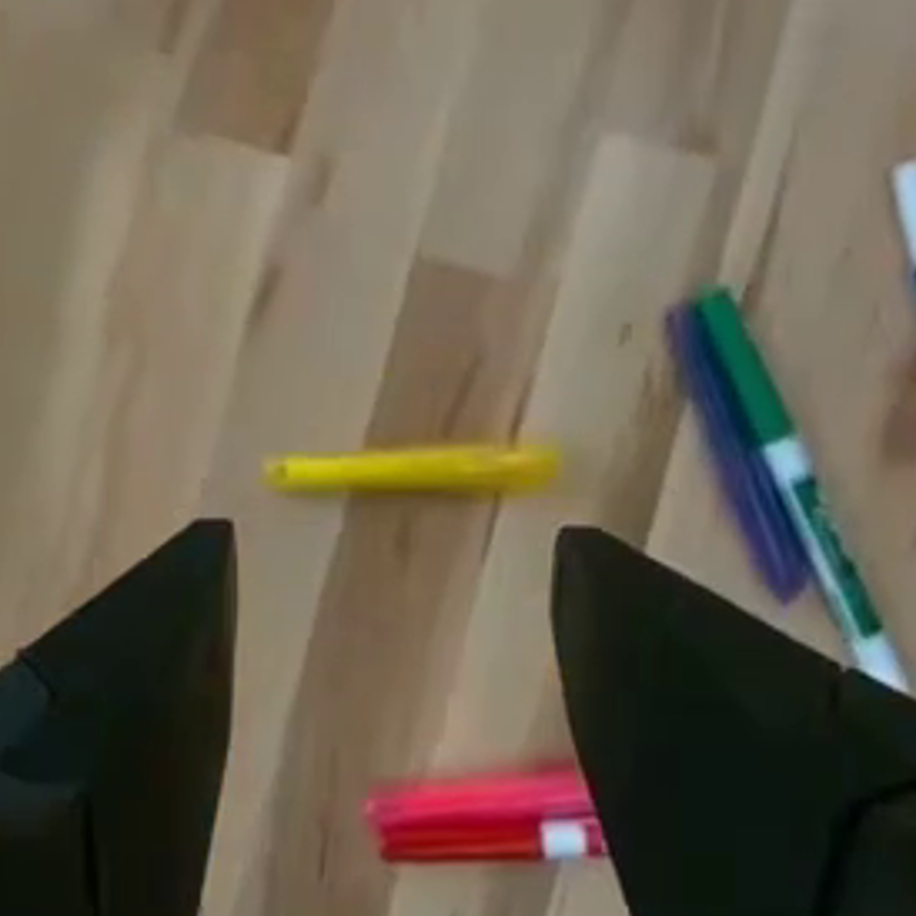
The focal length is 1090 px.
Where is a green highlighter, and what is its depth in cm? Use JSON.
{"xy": [750, 379], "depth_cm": 30.6}
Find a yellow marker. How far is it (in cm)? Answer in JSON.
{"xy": [409, 469], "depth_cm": 31.5}
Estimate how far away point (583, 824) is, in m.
0.306
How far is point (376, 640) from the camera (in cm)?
32.1
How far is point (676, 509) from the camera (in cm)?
31.5
